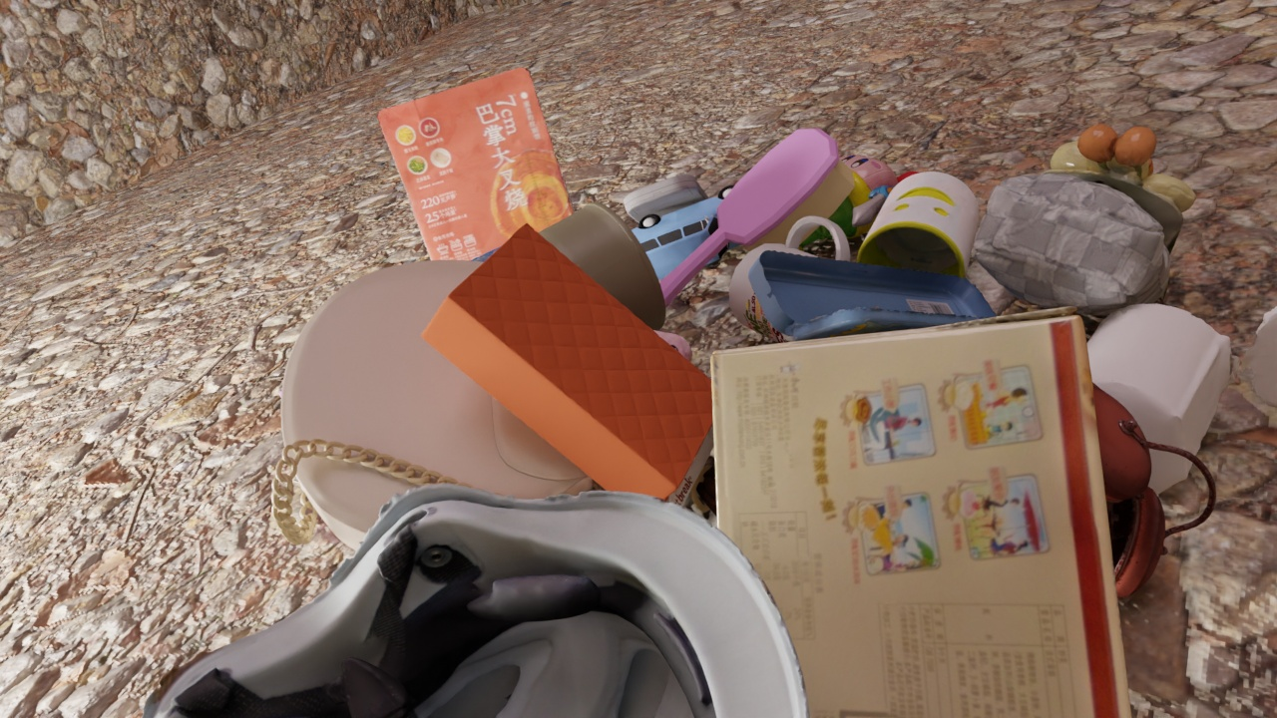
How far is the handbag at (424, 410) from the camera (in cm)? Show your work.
Edge pixels: (273, 483), (590, 483)
Real span across the line of sight ≈ 21.6 cm
Apparent span = 590 − 273 = 317 px
Focal length ≈ 920 px
Distance = focal length × real span / apparent span = 920 × 21.6 / 317 = 62.7 cm
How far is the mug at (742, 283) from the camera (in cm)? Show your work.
Edge pixels: (830, 220), (744, 325)
Real span across the line of sight ≈ 10.8 cm
Apparent span = √((830 − 744)² + (325 − 220)²) = 136 px
Distance = focal length × real span / apparent span = 920 × 10.8 / 136 = 73.1 cm
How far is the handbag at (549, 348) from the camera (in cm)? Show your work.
Edge pixels: (466, 278), (702, 474)
Real span across the line of sight ≈ 19.4 cm
Apparent span = √((702 − 466)² + (474 − 278)²) = 307 px
Distance = focal length × real span / apparent span = 920 × 19.4 / 307 = 58.1 cm
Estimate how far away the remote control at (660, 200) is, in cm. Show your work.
Edge pixels: (625, 211), (699, 183)
Real span across the line of sight ≈ 8.2 cm
Apparent span = √((699 − 625)² + (211 − 183)²) = 79 px
Distance = focal length × real span / apparent span = 920 × 8.2 / 79 = 95.5 cm
